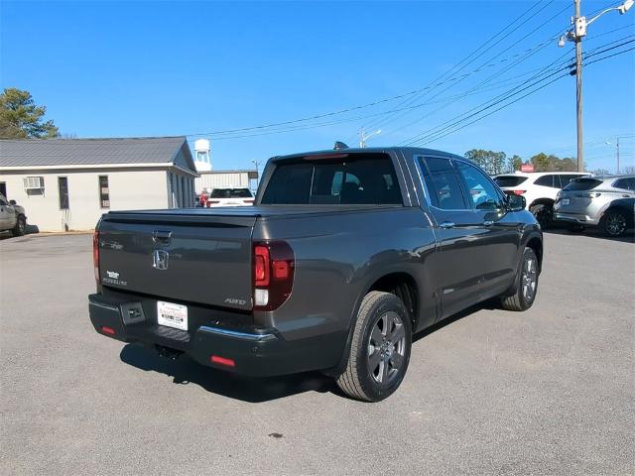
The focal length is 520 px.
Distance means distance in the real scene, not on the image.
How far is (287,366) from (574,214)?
1383cm

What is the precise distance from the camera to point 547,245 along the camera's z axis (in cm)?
1318

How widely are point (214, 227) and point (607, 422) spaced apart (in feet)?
9.27

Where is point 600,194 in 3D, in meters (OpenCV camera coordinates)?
(7.78, -1.19, 14.41)

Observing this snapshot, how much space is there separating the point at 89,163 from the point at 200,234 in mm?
22632

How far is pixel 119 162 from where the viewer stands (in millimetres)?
23531

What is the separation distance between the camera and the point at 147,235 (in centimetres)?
359

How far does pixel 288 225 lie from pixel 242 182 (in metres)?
47.6

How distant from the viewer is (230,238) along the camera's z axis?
10.1ft

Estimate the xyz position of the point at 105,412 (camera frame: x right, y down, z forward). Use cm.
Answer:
(-147, 121, 364)

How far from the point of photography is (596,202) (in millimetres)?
14422

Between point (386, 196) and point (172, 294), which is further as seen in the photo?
point (386, 196)

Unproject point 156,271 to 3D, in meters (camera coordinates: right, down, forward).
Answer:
(-1.09, 0.22, 3.54)

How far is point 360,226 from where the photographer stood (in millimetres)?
3547

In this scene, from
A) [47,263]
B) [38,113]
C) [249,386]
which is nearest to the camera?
[249,386]

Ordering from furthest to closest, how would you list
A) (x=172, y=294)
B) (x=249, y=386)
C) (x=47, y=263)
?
(x=47, y=263)
(x=249, y=386)
(x=172, y=294)

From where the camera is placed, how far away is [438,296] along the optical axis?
4.35 metres

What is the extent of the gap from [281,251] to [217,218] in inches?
20.1

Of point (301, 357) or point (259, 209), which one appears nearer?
point (301, 357)

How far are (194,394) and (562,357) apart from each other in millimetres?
3195

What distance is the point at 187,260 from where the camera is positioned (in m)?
3.32

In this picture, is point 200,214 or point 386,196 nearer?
point 200,214

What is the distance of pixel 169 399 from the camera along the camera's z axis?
3844 millimetres
